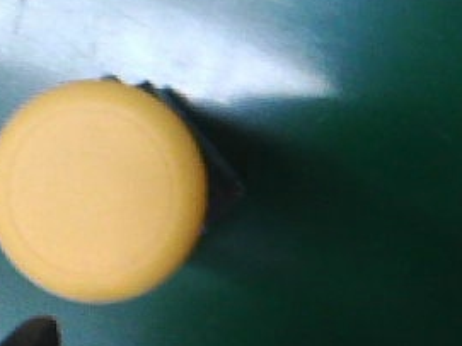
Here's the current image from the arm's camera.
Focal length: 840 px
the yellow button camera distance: 14.2 cm
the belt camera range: 21.4 cm
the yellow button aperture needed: 3.9 cm
